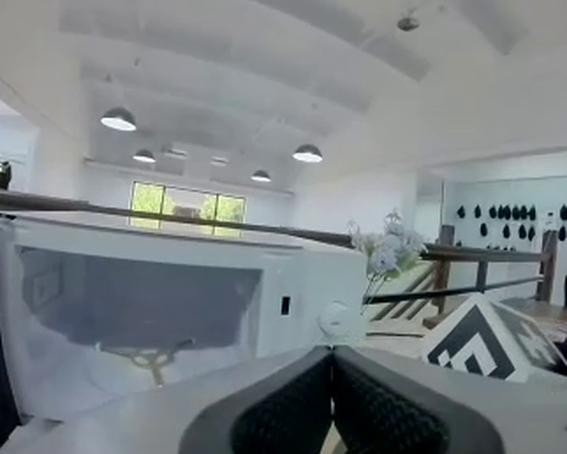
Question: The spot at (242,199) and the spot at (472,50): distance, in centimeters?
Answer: 520.4 centimeters

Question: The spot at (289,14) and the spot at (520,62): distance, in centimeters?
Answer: 274.8 centimeters

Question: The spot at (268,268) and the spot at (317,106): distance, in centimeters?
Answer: 464.7 centimeters

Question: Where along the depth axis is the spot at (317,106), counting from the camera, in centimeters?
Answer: 438.2 centimeters

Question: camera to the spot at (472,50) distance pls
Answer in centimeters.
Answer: 239.6 centimeters

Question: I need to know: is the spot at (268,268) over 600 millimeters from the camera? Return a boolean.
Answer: false

